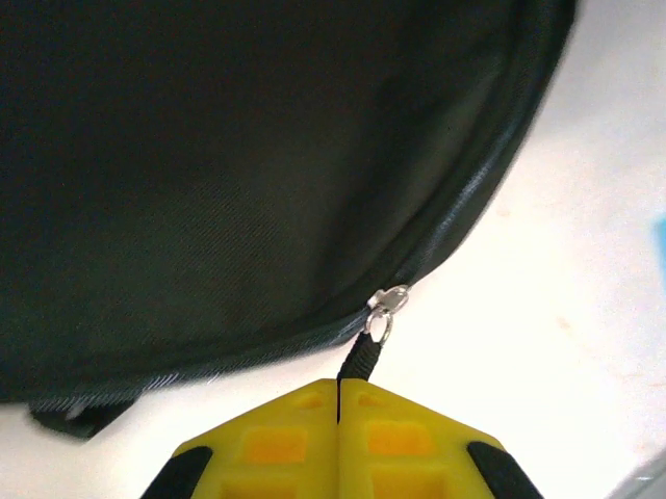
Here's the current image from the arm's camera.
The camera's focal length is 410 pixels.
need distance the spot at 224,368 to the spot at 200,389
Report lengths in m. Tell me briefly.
Around 0.032 metres.

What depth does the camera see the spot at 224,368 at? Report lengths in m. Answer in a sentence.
Its depth is about 0.154 metres.

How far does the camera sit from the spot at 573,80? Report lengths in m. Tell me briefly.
Close to 0.221 metres.

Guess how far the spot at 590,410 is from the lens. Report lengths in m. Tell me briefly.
About 0.244 metres.

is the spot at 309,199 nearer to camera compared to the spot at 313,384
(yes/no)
No

